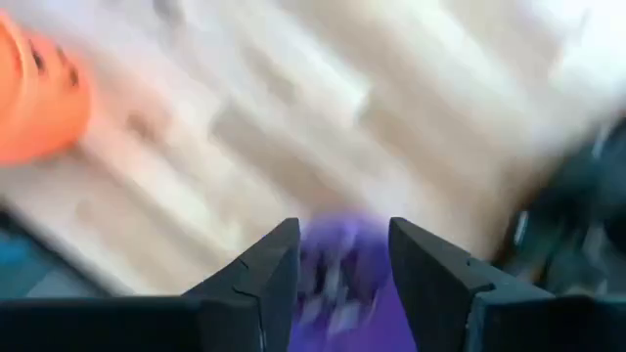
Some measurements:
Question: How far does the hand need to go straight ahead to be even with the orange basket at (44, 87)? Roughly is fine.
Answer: 15 cm

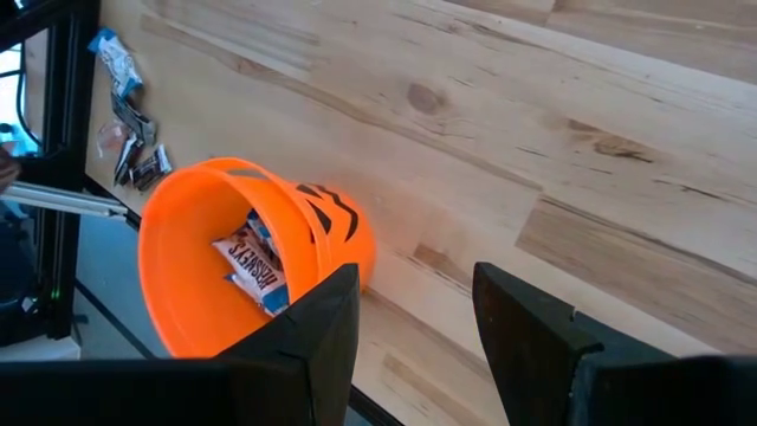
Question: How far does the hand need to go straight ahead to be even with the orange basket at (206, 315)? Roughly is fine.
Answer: 15 cm

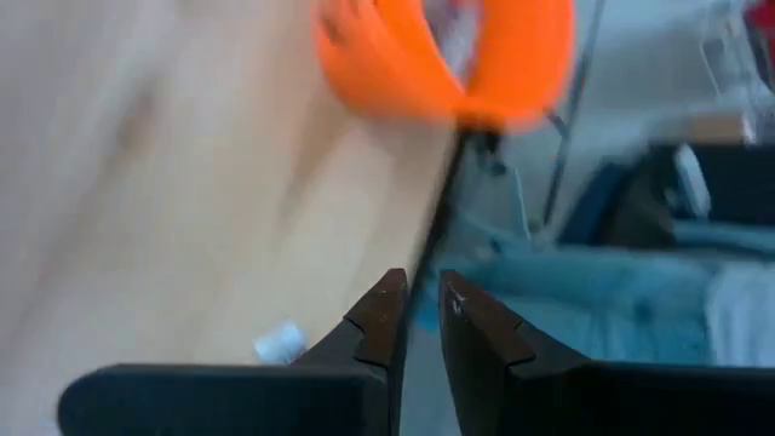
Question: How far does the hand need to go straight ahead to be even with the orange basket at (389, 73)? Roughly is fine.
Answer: 13 cm

